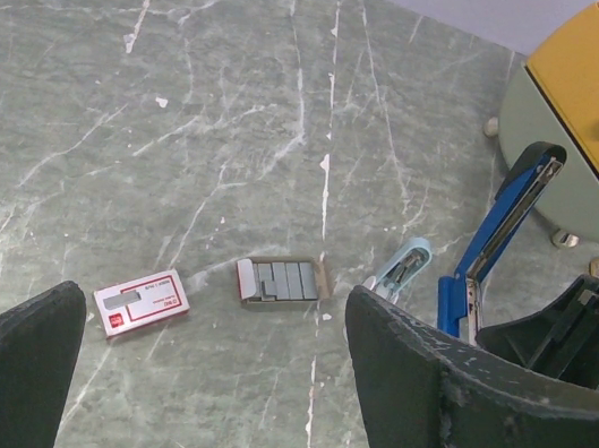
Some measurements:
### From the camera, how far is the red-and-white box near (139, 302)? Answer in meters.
0.385 m

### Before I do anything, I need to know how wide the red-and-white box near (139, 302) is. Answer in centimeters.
3.6 cm

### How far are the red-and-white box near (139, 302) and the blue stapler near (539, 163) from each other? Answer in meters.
0.359 m

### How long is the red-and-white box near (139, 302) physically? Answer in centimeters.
6.8 cm

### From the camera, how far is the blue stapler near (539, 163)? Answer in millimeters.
419 mm

